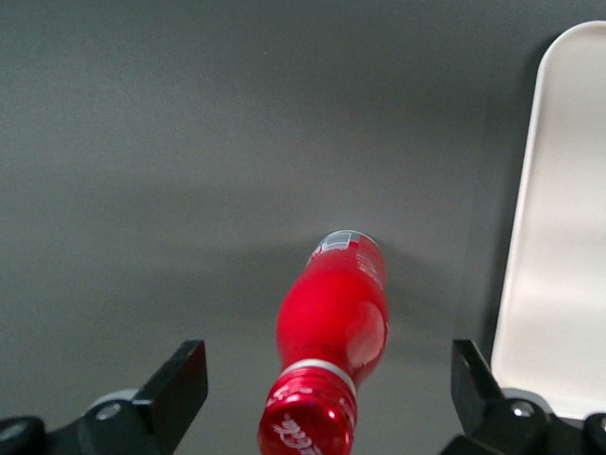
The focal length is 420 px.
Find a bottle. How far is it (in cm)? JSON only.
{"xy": [332, 329], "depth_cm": 15.2}
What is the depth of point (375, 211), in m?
0.29
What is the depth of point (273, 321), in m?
0.30
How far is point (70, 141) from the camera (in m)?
0.29
